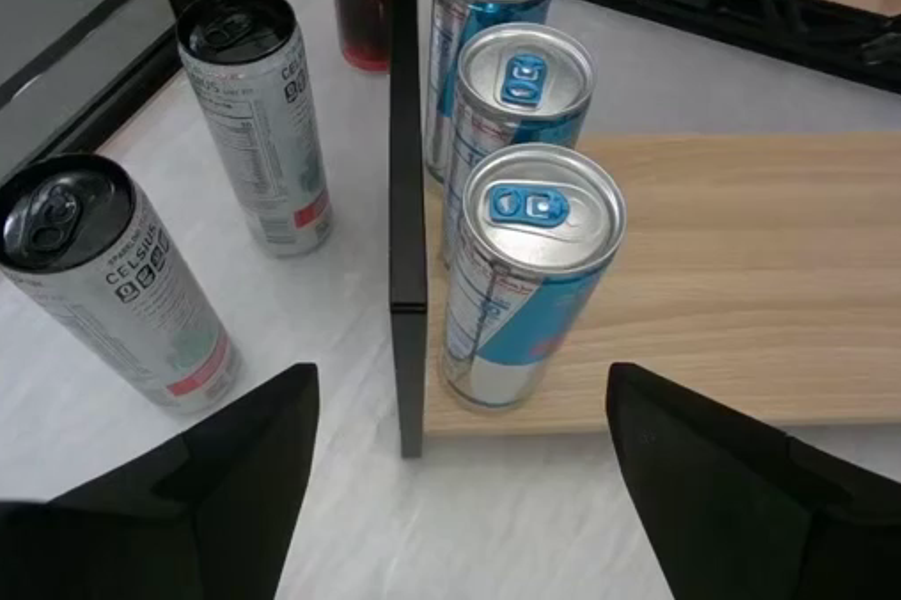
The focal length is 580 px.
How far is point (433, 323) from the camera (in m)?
0.304
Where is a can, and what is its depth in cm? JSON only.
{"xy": [78, 245], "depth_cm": 20.0}
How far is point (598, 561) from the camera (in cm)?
29.1
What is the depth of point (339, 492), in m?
0.308
